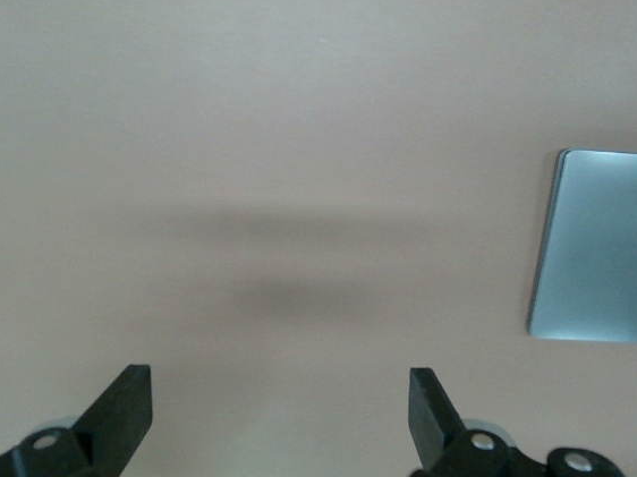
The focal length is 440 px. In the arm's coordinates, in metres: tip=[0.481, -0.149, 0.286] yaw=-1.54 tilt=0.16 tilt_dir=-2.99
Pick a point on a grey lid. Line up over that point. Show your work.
Grey lid: pixel (606, 245)
Where the gripper would land: (293, 201)
Error right in the picture ≈ 0.332 m
Error up in the picture ≈ -0.057 m
Picture right, in the arm's axes = (cos(yaw), sin(yaw)) = (cos(-1.54), sin(-1.54)) = (0.031, -1.000)
Picture up, in the arm's axes = (-sin(yaw), cos(yaw)) = (1.000, 0.031)
Move = error right · picture right + error up · picture up = 0.332 · (0.031, -1.000) + (-0.057) · (1.000, 0.031) = (-0.047, -0.334) m
New position = tip + move = (0.481, -0.149) + (-0.047, -0.334) = (0.434, -0.483) m
Distance to move = √((-0.047)² + (-0.334)²) = 0.337 m
Lined up already (within 0.02 m)? 0.337 ≥ 0.02, so no
